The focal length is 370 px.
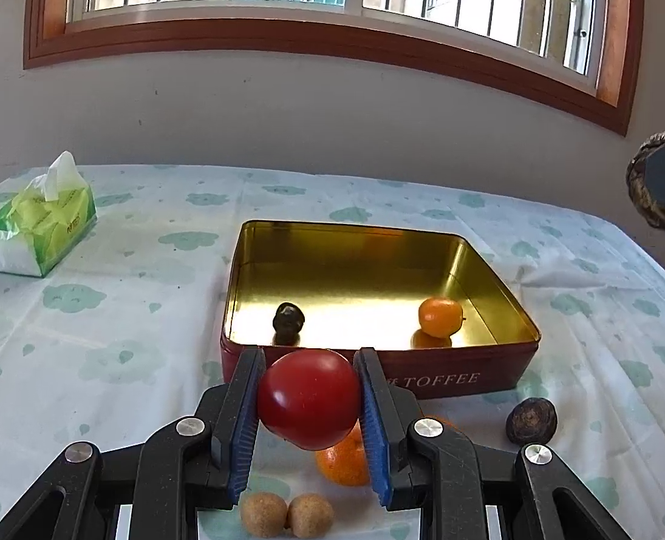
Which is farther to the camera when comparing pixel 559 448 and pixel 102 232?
pixel 102 232

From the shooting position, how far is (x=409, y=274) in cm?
40.4

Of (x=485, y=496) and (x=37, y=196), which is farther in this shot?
(x=37, y=196)

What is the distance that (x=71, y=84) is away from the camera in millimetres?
606

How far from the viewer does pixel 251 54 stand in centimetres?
63.5

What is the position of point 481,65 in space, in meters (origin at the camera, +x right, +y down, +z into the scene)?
(0.323, -0.428, 0.663)

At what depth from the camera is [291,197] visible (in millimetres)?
552

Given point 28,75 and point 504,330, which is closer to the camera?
point 504,330

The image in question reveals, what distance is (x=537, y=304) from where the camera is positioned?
385 millimetres

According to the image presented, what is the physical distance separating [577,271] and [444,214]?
0.768ft

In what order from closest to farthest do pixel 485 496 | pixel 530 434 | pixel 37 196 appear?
pixel 485 496 → pixel 530 434 → pixel 37 196

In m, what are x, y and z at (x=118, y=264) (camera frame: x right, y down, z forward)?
(-0.222, -0.004, 0.344)

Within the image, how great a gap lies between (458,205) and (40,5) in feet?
3.304

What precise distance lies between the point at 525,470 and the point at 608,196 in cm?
111.2

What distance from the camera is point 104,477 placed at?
0.207 ft

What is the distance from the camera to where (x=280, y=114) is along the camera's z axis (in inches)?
27.67

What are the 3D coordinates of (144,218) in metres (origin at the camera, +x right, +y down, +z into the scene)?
(-0.242, -0.066, 0.437)

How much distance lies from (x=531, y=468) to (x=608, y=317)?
44.6 centimetres

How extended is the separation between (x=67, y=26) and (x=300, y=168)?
714 mm

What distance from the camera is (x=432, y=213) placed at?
1.879ft

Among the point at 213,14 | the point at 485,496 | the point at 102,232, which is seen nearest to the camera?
the point at 485,496

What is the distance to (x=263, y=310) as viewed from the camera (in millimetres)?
320

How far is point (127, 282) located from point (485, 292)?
13.71 inches
